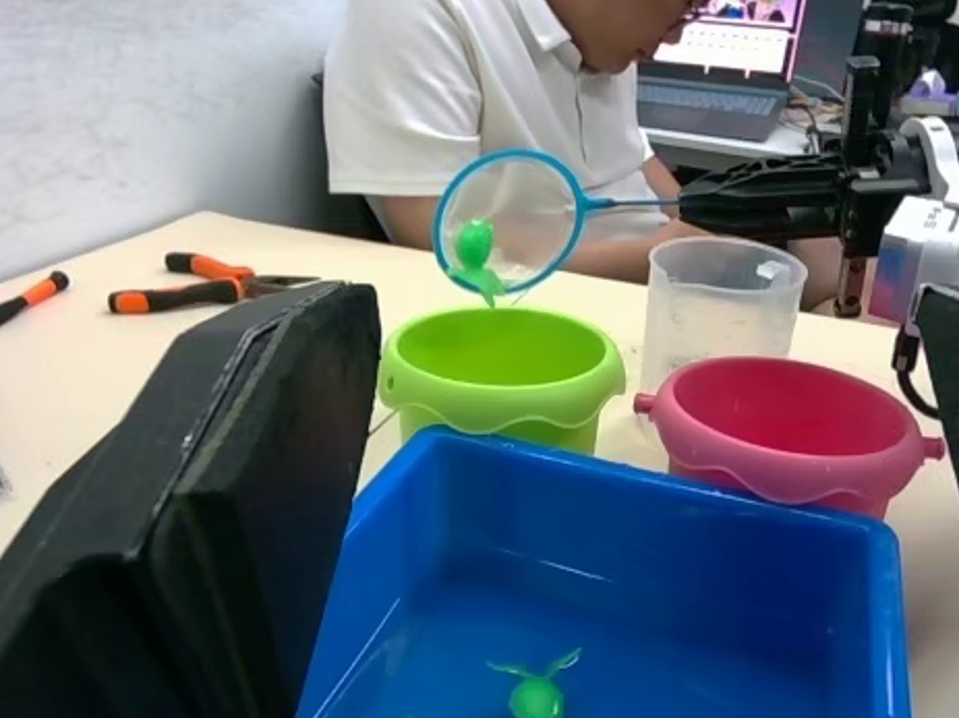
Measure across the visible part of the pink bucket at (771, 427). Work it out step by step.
True size: about 12.3 cm
Edges: (640, 395), (920, 465)
Apparent size = sqrt((920 - 640)^2 + (465 - 395)^2) = 289 px
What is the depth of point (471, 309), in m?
0.432
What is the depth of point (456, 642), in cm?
31.8
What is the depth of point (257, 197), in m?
0.901
